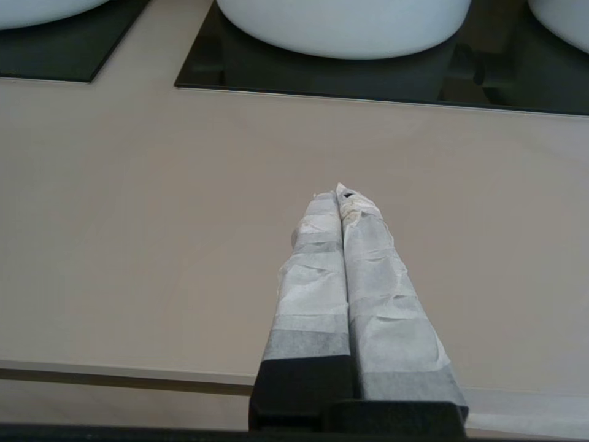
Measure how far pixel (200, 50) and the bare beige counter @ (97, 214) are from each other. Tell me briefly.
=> That's roughly 22.0cm.
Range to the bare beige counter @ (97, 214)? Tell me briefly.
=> About 29.0cm.
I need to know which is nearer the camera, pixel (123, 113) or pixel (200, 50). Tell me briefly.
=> Pixel (123, 113), I think.
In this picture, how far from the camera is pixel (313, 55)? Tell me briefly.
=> About 41.2cm from the camera.
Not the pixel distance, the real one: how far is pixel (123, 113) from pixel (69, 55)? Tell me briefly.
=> Looks like 11.9cm.
